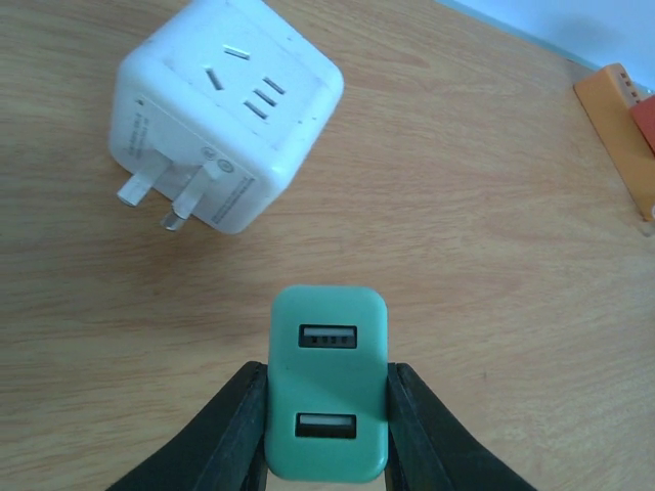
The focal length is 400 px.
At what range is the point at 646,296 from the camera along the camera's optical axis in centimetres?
34.4

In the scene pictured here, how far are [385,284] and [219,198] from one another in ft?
0.319

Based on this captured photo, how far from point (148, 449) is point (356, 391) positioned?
86mm

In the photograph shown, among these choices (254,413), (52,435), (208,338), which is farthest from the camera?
(208,338)

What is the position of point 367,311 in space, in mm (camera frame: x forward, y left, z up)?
(86, -9, -15)

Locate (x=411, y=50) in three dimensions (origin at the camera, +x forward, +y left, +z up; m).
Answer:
(0.275, -0.061, 0.133)

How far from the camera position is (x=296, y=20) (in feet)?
0.737

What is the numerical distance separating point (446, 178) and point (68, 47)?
0.204 metres

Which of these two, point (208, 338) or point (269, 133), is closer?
point (269, 133)

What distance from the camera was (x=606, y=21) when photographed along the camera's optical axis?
1.369ft

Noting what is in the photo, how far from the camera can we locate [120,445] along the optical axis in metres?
0.125

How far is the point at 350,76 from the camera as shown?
0.234m

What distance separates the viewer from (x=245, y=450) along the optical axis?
0.229ft

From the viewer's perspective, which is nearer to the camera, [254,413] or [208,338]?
[254,413]

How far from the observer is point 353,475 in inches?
3.14

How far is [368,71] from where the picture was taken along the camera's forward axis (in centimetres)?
24.4

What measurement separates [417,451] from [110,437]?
0.348ft
